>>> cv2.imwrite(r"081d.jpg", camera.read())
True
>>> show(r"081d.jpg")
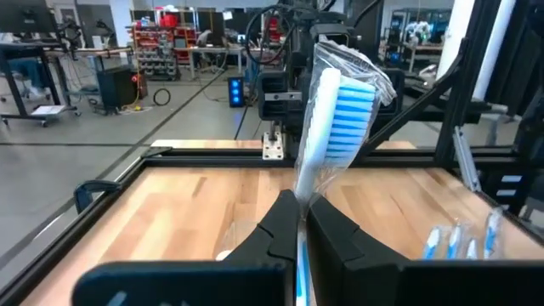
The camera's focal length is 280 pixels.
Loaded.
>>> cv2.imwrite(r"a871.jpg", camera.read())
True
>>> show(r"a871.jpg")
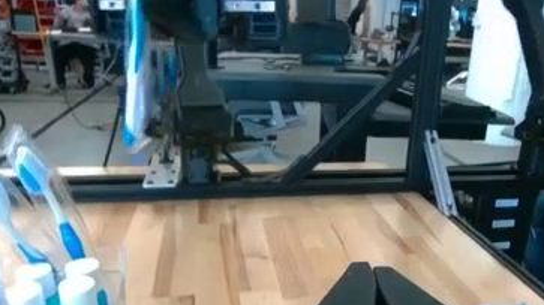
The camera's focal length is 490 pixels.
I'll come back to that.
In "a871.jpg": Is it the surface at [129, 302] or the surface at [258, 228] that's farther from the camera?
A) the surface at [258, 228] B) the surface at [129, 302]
A
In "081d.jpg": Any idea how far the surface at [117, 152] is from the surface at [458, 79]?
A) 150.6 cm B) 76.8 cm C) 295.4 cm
C
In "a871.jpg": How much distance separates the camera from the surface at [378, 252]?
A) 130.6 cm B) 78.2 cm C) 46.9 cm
C
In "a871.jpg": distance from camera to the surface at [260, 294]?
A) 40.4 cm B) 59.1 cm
A
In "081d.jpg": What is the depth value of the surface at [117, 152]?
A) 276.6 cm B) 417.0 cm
A
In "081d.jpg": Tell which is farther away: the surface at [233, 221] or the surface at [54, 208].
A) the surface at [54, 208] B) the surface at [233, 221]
A
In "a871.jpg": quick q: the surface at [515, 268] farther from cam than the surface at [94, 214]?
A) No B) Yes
A
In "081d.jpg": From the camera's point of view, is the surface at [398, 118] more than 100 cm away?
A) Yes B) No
B
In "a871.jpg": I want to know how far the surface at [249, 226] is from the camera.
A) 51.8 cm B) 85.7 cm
A
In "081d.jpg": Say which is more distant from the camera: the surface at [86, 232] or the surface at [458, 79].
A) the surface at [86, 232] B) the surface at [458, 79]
B
